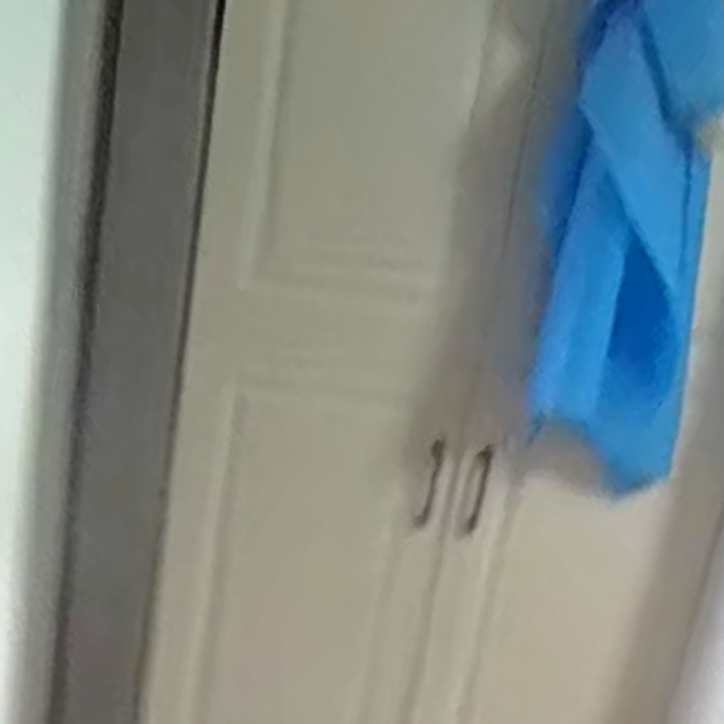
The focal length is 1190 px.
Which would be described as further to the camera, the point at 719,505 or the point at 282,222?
the point at 719,505

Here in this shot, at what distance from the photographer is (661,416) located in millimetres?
1612

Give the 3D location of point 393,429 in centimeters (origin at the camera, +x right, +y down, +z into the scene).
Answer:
(4.4, 9.4, 166.4)

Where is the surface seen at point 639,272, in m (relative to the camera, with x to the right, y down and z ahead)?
(0.349, -0.113, 1.493)

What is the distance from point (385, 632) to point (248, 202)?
0.679 meters

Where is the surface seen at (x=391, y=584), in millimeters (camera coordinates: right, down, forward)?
(44, 323, 1733)

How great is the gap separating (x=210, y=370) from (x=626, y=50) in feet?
2.193

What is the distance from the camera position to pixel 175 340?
5.171 ft

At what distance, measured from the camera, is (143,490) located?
1.683 metres

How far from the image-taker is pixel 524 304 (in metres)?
1.574

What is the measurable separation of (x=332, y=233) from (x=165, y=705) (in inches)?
29.74

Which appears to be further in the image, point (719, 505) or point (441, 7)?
point (719, 505)

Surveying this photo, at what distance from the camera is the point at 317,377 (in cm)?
162.2

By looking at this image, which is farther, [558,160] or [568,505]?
[568,505]

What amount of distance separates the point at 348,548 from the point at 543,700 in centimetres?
38.8

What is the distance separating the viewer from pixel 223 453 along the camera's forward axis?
1.666m

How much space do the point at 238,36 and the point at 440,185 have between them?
12.82 inches

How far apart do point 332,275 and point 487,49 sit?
0.353 meters

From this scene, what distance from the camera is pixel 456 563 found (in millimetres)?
1722

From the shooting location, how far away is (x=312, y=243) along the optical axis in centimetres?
154.9

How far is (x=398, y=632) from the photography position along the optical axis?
1763 mm
